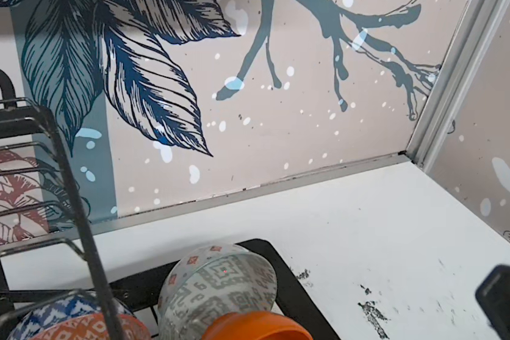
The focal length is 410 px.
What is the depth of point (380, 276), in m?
0.519
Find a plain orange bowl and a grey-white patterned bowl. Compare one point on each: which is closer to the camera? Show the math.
Plain orange bowl: pixel (241, 337), depth ≈ 30.5 cm
Grey-white patterned bowl: pixel (233, 283), depth ≈ 37.1 cm
Comparison: 30.5 < 37.1
Closer to the camera: plain orange bowl
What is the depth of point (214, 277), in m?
0.362
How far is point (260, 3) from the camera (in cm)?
50.5
